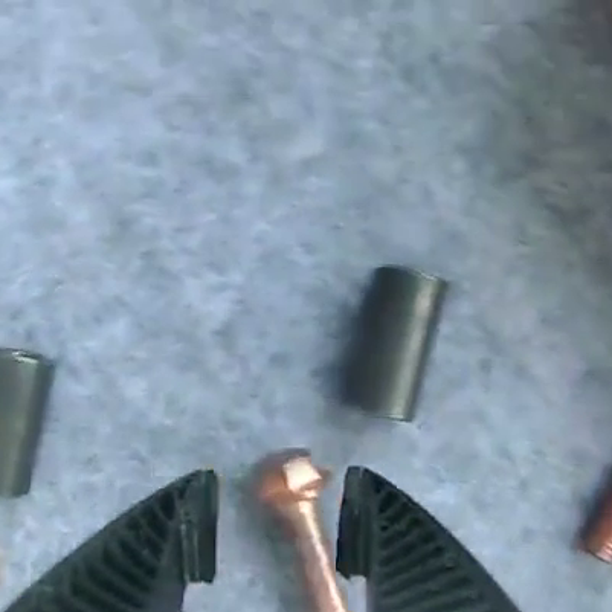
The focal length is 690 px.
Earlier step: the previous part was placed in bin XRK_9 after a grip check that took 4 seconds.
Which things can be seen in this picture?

Two dark cylinders, a bolt, part of a coppery object, gripper fingers

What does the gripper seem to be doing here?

It seems to be lining up to pick up a copper-coloured bolt lying between its fingers.

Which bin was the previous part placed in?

The previous part was placed in bin XRK_9.

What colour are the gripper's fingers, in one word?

Black

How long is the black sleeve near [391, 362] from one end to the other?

My estimate is 3.6 cm.

